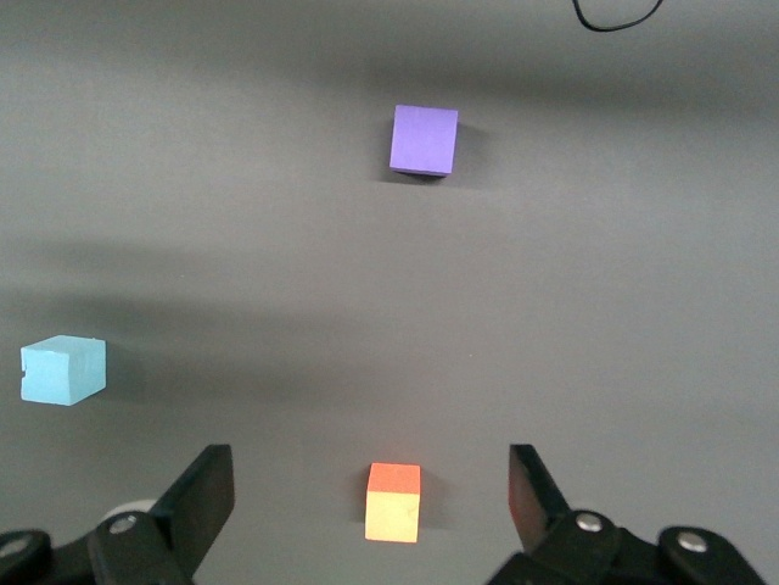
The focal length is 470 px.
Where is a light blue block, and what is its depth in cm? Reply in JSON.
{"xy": [63, 366], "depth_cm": 52.3}
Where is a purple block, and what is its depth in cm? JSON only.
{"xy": [426, 131], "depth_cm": 45.8}
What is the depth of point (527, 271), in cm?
53.7
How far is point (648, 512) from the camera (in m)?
0.584
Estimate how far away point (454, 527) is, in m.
0.600
